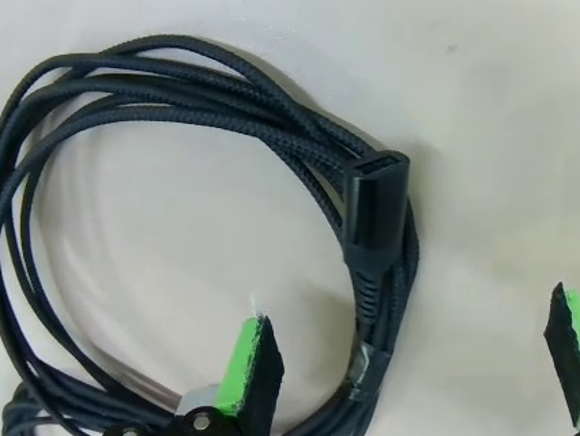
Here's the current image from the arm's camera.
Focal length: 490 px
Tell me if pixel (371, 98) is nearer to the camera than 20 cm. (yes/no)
yes

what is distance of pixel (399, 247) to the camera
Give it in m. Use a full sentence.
Pixel (399, 247) sits 0.139 m from the camera.

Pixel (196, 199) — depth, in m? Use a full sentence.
The distance between the lens and pixel (196, 199) is 0.168 m.

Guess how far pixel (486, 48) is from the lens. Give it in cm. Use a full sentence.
Pixel (486, 48) appears at a camera distance of 13.0 cm.

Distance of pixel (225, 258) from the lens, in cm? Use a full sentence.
In this image, the depth of pixel (225, 258) is roughly 17.4 cm.

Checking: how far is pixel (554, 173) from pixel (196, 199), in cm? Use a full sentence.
The distance from pixel (554, 173) to pixel (196, 199) is 11.9 cm.

